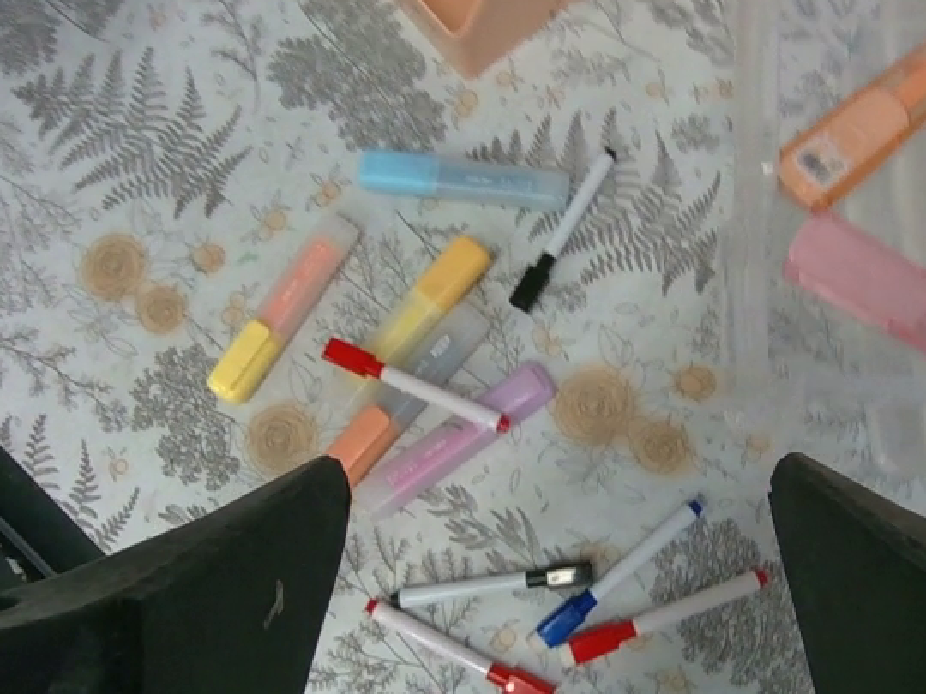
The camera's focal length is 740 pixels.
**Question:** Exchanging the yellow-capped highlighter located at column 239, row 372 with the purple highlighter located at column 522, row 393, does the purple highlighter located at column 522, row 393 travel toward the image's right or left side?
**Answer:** Left

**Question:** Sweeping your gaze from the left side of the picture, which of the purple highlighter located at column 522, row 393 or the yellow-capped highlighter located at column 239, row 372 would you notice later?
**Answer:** The purple highlighter

